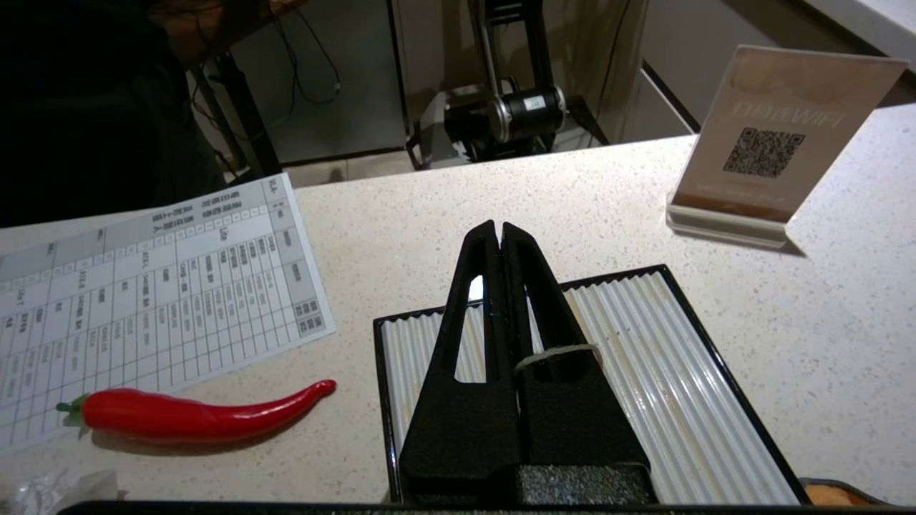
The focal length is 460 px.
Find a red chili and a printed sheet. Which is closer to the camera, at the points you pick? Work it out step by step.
Red chili: pixel (193, 414), depth ~ 29.8 cm
Printed sheet: pixel (143, 301), depth ~ 38.0 cm
Compare the depths: 29.8 < 38.0
Closer to the camera: red chili
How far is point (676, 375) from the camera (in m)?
0.172
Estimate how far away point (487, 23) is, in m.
1.167
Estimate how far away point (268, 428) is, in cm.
30.7
